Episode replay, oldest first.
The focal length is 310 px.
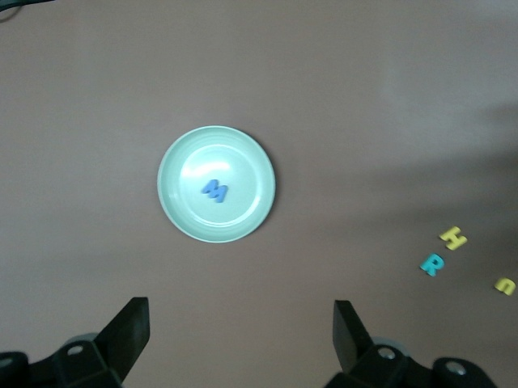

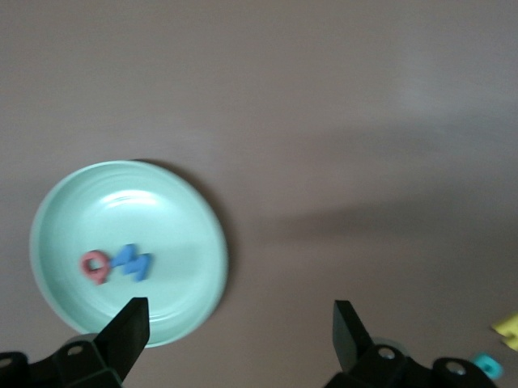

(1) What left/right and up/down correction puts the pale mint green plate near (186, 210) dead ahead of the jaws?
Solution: left 6.7 cm, up 3.5 cm
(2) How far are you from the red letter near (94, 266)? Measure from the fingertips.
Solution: roughly 24.7 cm
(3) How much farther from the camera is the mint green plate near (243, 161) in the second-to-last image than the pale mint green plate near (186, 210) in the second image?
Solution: 22.2 cm
